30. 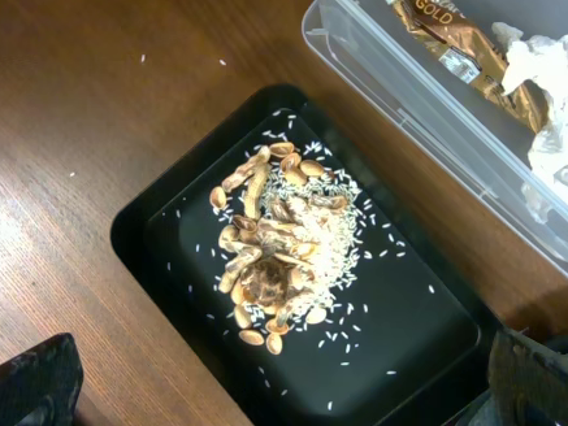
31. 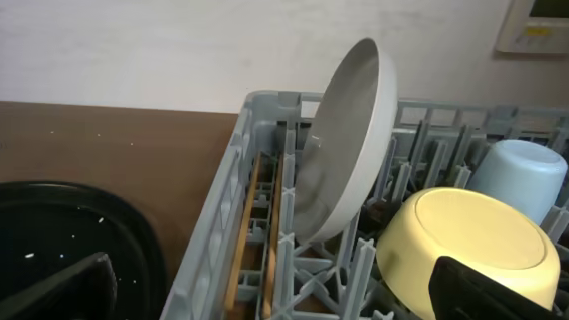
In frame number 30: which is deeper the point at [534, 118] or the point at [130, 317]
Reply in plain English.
The point at [130, 317] sits farther back.
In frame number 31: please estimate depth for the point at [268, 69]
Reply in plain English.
That's 59.6 centimetres.
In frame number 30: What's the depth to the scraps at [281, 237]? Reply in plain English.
Depth: 34.7 centimetres.
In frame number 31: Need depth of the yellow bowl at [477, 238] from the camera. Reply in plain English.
About 22.6 centimetres.
